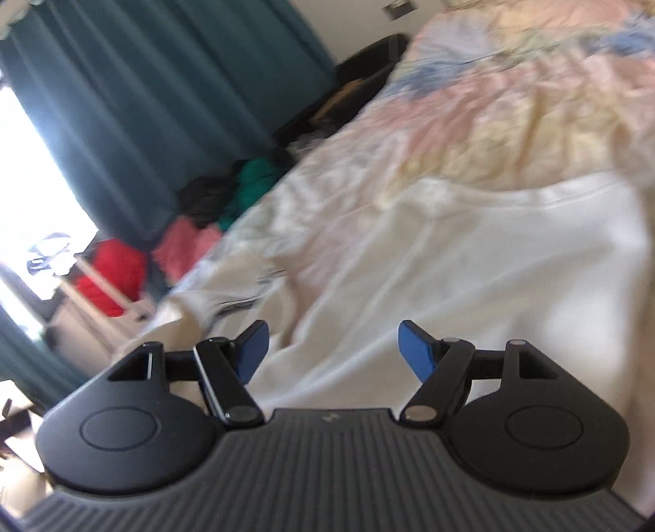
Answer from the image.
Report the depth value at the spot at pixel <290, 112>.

154.3 cm

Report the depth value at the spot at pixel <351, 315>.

25.6 cm

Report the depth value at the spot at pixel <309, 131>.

154.6 cm

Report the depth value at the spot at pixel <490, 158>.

29.4 cm

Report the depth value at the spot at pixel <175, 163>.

134.0 cm

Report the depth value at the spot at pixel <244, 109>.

139.7 cm

